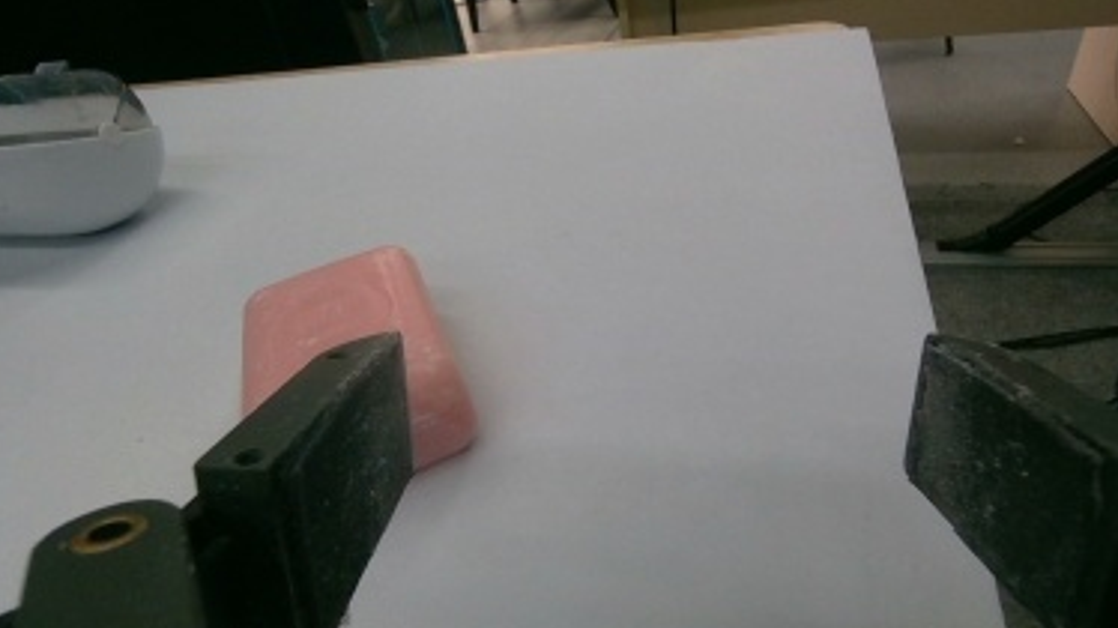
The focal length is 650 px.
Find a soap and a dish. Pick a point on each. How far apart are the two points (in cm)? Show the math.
Soap: pixel (348, 297), depth ≈ 18.0 cm
Dish: pixel (61, 148), depth ≈ 28.1 cm
Gap in the image plane ≈ 18.1 cm
Depth gap = 28.1 − 18.0 = 10.1 cm
Straight-line distance = √(gap in the image plane² + depth gap²) = √(18.1² + 10.1²) = 20.7 cm
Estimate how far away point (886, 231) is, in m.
0.211
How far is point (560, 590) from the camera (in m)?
0.131
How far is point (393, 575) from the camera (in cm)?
14.0
